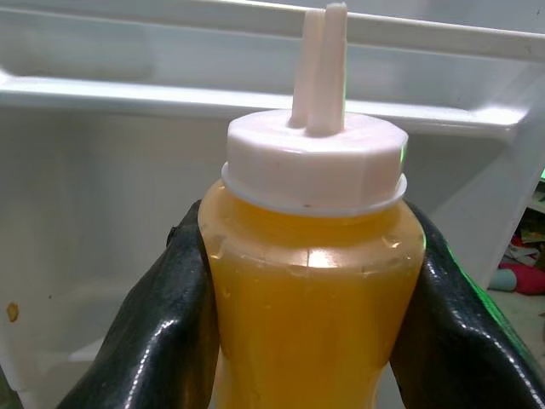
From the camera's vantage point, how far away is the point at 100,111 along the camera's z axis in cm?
17.8

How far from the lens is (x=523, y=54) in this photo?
0.197m

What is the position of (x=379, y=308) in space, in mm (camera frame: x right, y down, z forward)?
(19, 19, 61)

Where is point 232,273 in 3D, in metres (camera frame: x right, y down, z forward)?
(-0.007, 0.013, 0.061)

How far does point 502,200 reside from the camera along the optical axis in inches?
9.35

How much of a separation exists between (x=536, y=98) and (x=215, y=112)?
190 mm

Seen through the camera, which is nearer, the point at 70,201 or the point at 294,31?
the point at 294,31

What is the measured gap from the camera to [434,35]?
7.26 inches

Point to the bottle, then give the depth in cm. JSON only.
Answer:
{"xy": [311, 255], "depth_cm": 5.7}

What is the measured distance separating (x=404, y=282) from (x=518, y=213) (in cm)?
22.3

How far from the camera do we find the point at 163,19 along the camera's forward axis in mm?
165

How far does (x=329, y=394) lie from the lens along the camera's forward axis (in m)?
0.068

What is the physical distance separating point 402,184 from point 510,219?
0.221 meters

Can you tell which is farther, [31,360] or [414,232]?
[31,360]

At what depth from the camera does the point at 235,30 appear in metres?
0.172

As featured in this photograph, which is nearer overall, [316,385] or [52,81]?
[316,385]

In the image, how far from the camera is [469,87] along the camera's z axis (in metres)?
0.208
